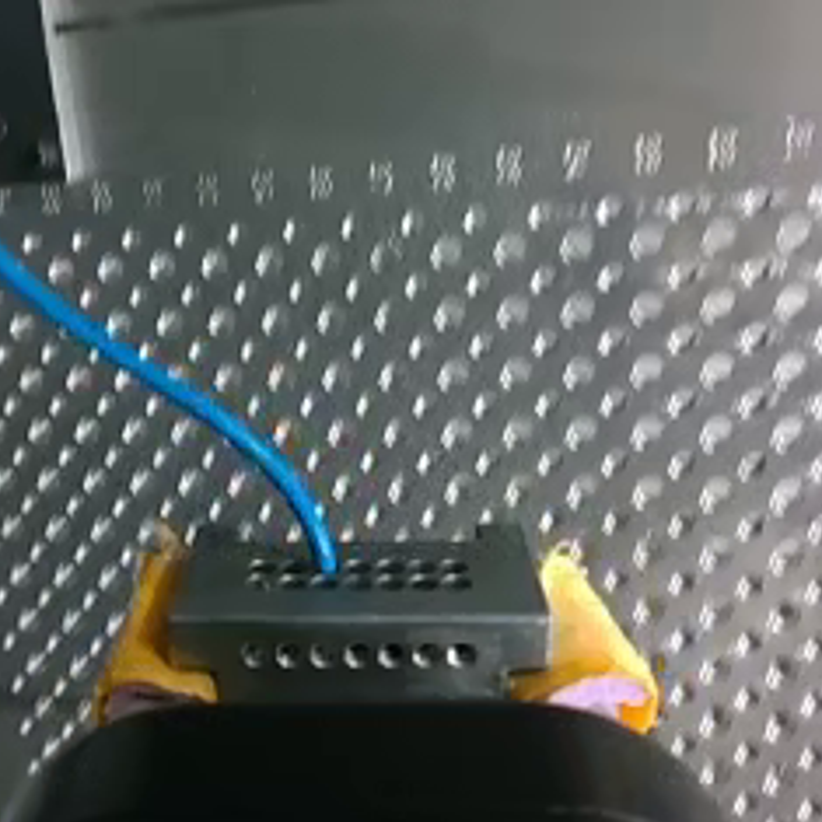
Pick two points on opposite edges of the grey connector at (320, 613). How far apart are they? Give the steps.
Real size ≈ 4.0 cm
Edge pixels: (169, 613), (547, 613)
Apparent size = 547 - 169 = 378 px
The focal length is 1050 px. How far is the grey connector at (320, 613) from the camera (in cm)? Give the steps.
Distance = focal length × real size / apparent size = 1050 × 4.0 / 378 = 11.1 cm
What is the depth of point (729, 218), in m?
0.30
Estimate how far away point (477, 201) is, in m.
0.32
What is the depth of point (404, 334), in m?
0.34
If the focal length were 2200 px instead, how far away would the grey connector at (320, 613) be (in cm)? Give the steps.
Distance = focal length × real size / apparent size = 2200 × 4.0 / 378 = 23.3 cm
